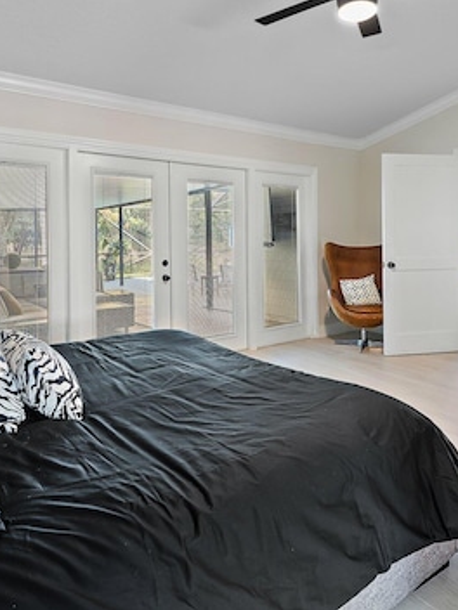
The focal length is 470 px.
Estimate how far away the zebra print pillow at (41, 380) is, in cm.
163.2
